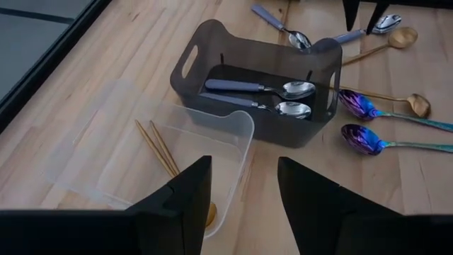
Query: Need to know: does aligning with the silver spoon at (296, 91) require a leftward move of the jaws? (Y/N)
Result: N
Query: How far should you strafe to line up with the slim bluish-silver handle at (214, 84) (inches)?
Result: Around 1.2 inches to the left.
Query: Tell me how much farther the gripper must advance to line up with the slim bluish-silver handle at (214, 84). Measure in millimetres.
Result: 267 millimetres along the approach axis.
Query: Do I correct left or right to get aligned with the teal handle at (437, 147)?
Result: It's right for the teal handle at (437, 147).
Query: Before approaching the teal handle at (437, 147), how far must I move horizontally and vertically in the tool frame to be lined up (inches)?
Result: It's 10.4 inches to the right and 2.7 inches down.
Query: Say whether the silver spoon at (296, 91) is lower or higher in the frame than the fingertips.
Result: The silver spoon at (296, 91) is higher in the frame.
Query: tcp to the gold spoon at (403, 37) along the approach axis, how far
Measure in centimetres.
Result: The gold spoon at (403, 37): 31.6 centimetres.
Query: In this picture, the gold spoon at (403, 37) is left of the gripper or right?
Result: Right.
